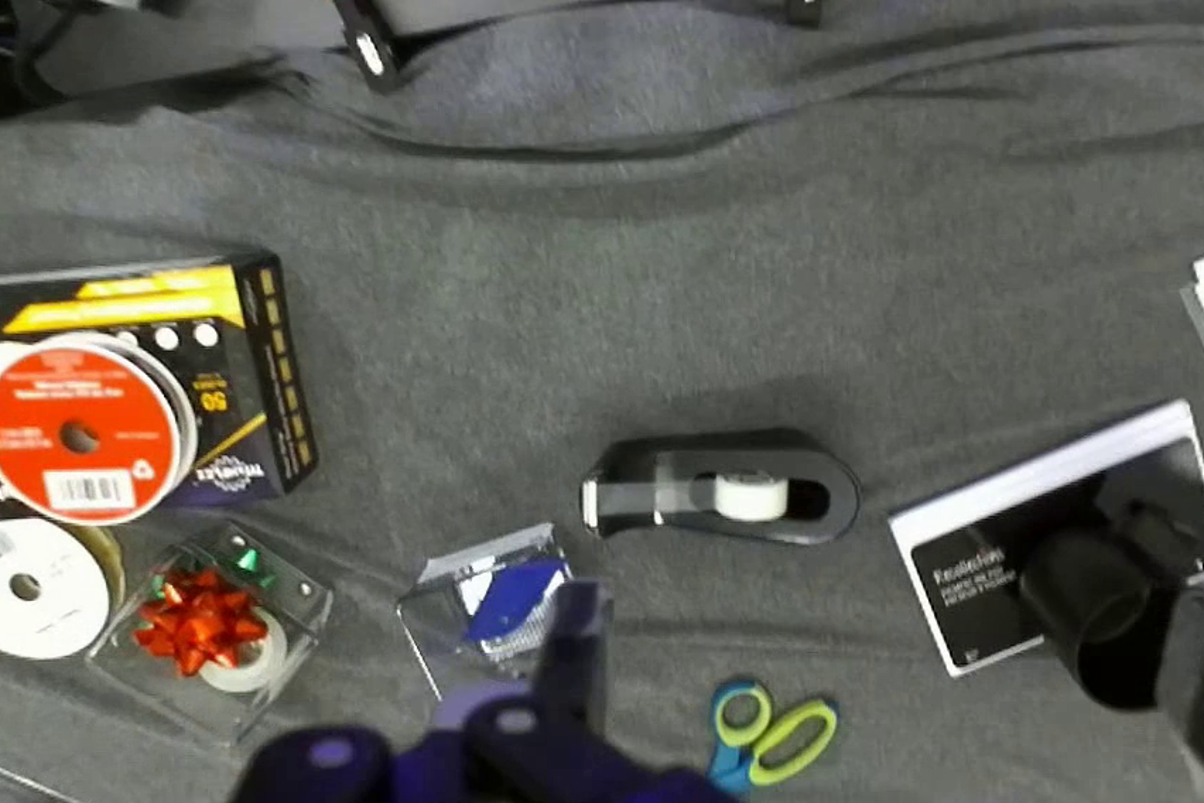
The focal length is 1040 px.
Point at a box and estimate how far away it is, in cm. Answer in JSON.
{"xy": [229, 338], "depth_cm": 55.7}
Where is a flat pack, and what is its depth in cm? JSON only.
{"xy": [971, 607], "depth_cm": 68.7}
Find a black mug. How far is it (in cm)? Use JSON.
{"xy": [1093, 601], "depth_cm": 59.3}
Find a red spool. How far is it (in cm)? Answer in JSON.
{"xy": [85, 397], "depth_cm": 53.5}
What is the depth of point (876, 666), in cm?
71.2
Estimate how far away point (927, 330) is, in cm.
63.3
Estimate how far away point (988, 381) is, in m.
0.65
